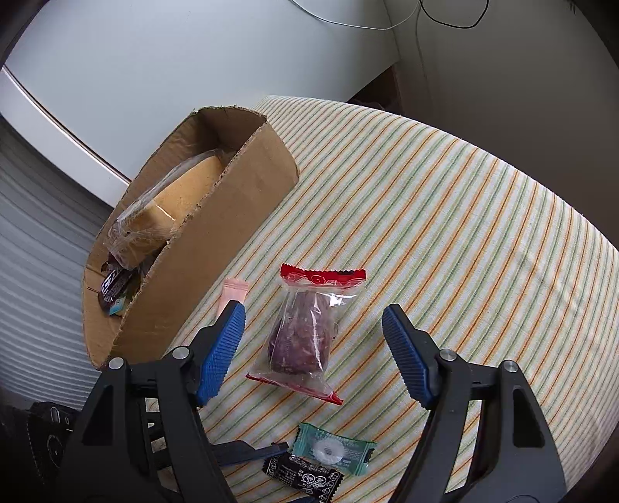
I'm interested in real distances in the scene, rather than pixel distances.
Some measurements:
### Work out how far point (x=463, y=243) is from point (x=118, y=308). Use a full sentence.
Taking depth into account, point (x=463, y=243) and point (x=118, y=308) are 12.4 inches apart.

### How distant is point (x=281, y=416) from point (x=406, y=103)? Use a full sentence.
The segment joining point (x=406, y=103) and point (x=281, y=416) has a length of 28.9 inches.

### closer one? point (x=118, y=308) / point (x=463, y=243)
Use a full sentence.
Out of point (x=118, y=308) and point (x=463, y=243), closest to the camera is point (x=463, y=243).

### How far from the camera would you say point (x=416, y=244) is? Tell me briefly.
From the lens, point (x=416, y=244) is about 5.3 inches away.

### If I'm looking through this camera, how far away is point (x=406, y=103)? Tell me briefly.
The distance from the camera to point (x=406, y=103) is 21.9 inches.

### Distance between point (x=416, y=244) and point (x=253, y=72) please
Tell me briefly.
The distance from point (x=416, y=244) to point (x=253, y=72) is 12.8 inches.

